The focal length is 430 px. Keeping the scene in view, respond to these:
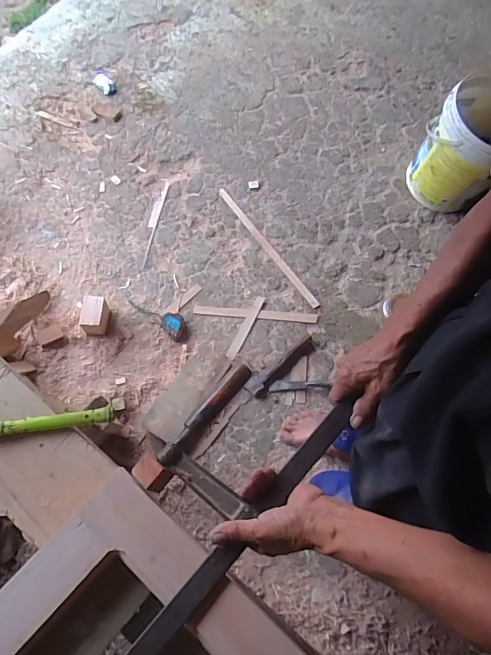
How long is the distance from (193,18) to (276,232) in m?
1.05

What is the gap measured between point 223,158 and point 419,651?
5.356ft

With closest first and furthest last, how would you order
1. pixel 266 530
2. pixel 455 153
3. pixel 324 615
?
pixel 266 530 → pixel 324 615 → pixel 455 153

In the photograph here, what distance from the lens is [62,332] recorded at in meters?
1.35

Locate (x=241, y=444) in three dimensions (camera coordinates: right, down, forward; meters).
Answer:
(-0.012, 0.351, 1.297)

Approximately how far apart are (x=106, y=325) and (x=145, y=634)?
1021 millimetres

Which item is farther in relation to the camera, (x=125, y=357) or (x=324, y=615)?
(x=125, y=357)

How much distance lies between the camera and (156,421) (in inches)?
48.74

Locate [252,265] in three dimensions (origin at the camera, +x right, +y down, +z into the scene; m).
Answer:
(0.025, -0.215, 1.482)

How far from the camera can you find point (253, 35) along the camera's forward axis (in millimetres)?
1793

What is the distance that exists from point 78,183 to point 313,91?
1001 millimetres

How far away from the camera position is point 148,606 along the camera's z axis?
1.657 feet

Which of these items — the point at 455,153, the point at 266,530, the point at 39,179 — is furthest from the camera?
the point at 39,179

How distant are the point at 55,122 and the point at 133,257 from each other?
63.6 cm

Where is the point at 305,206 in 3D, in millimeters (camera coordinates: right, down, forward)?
(218, -441, 1561)

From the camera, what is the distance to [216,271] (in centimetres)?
147.0

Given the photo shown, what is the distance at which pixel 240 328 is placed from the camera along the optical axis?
1.41 meters

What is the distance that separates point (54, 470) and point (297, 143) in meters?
1.46

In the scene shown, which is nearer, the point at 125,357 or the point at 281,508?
the point at 281,508

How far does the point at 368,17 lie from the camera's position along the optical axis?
1.89 m

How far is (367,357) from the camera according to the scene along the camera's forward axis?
1.816 ft

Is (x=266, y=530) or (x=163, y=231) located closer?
(x=266, y=530)

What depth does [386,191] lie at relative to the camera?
5.264 feet
